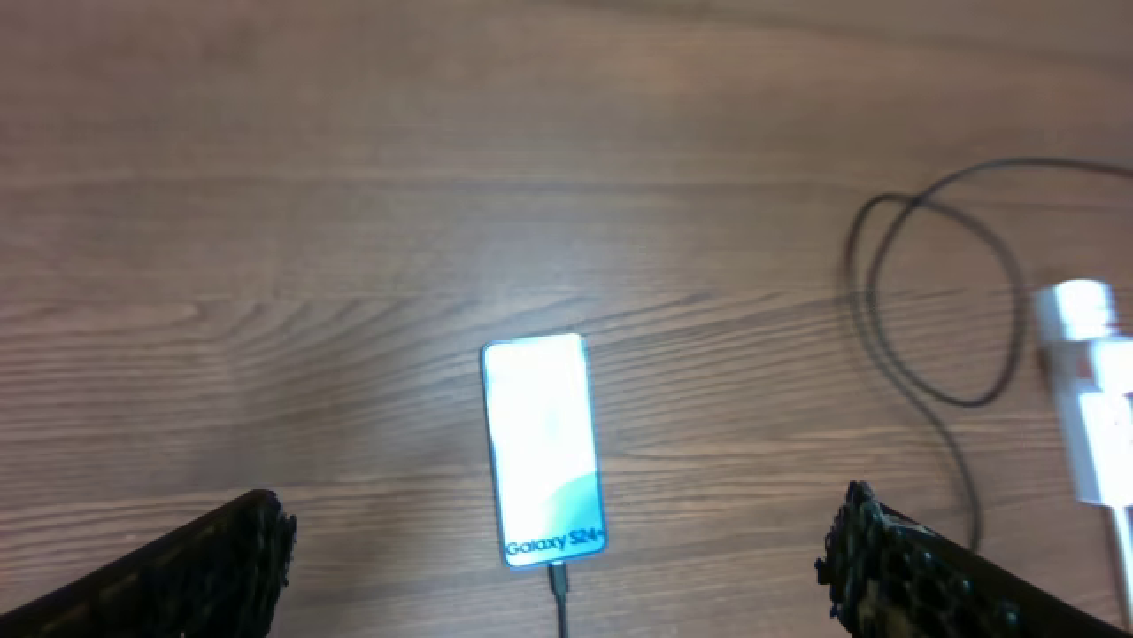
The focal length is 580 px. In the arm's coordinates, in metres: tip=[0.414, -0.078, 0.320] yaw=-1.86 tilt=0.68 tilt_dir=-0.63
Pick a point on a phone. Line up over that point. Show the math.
Phone: at (537, 380)
Where the gripper would land: (445, 447)
Error right in the picture ~ 0.063 m
Error up in the picture ~ 0.048 m
Picture right, in the arm's axes = (cos(yaw), sin(yaw)) = (cos(-1.86), sin(-1.86)) = (-0.285, -0.958)
Picture up, in the arm's axes = (-sin(yaw), cos(yaw)) = (0.958, -0.285)
Move = error right * picture right + error up * picture up = 0.063 * (-0.285, -0.958) + 0.048 * (0.958, -0.285) = (0.028, -0.074) m
Target = tip + move = (0.414, -0.078) + (0.028, -0.074) = (0.442, -0.152) m
Length of the move = sqrt(0.028**2 + (-0.074)**2) = 0.079 m
Lined up to begin with (within 0.02 m)? 0.079 >= 0.02, so no
